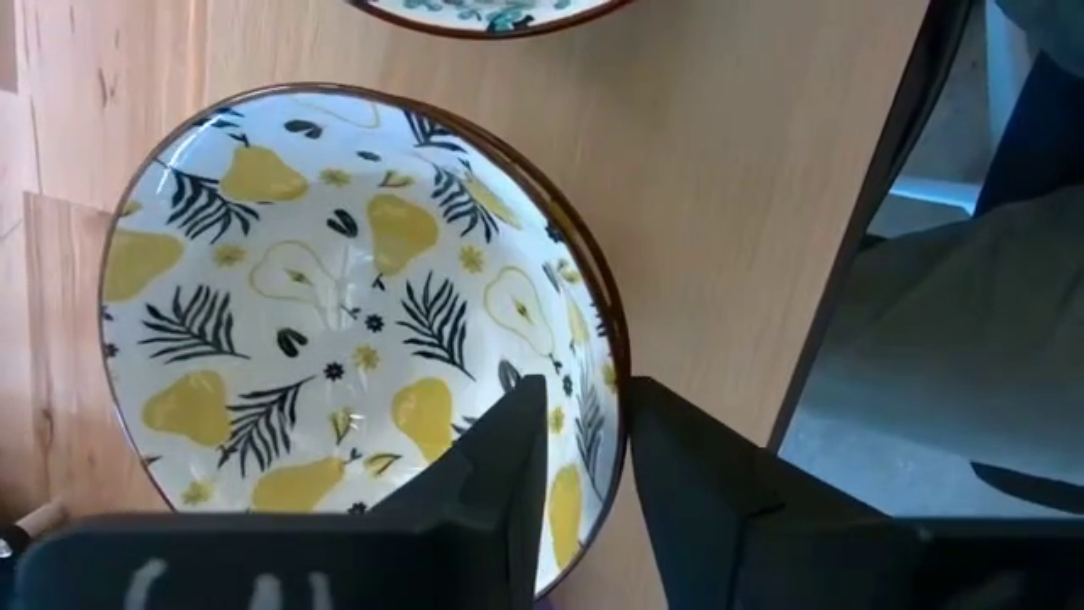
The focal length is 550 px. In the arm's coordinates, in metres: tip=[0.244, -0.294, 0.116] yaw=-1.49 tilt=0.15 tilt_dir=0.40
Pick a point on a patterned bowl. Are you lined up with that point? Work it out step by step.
Patterned bowl: at (461, 24)
Where the gripper would land: (588, 327)
Gap right in the image ≈ -0.026 m
Gap up in the image ≈ 0.073 m
Image right, in the arm's axes = (cos(yaw), sin(yaw)) = (cos(-1.49), sin(-1.49)) = (0.081, -0.997)
Image up, in the arm's axes = (-sin(yaw), cos(yaw)) = (0.997, 0.081)
Move = gap right × image right + gap up × image up = -0.026 × (0.081, -0.997) + 0.073 × (0.997, 0.081) = (0.071, 0.032) m
Goal = tip + move = (0.244, -0.294) + (0.071, 0.032) = (0.315, -0.262) m
Length of the move = √(0.071² + 0.032²) = 0.078 m
Lined up (within 0.02 m)? 0.078 ≥ 0.02, so no
